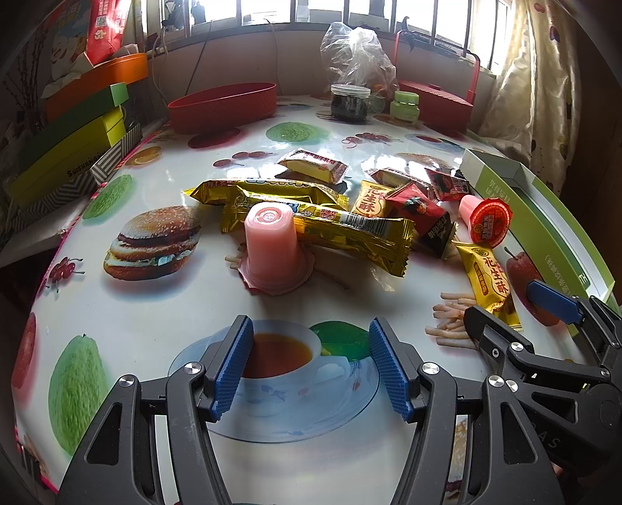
(1) Could you estimate how far the green tub located at <405, 106> is from the camera? In mm, please.
Solution: 357
(2) Tell me how far into the scene the red oval bowl located at <224, 107> sits, measured from the camera. In mm, please.
Solution: 298
(3) For this image, determine the depth of the tablecloth located at <156, 311>. In mm, please.
Solution: 127
(4) What's the depth to the surface at <472, 396>? In mm, please.
Solution: 60
(5) How far does the camera sit from the red basket located at <435, 103>? In mm, please.
Solution: 377
(6) What's the camera's distance to the upturned pink jelly cup located at <270, 249>? In mm, please.
Solution: 124
(7) What's farther from the viewpoint: the dark jar located at <349, 103> or the surface at <334, 68>?
Solution: surface at <334, 68>
(8) Not the pixel distance, the real one: how far is the upturned pink jelly cup located at <270, 249> from the surface at <322, 374>? In mm, please.
Solution: 70
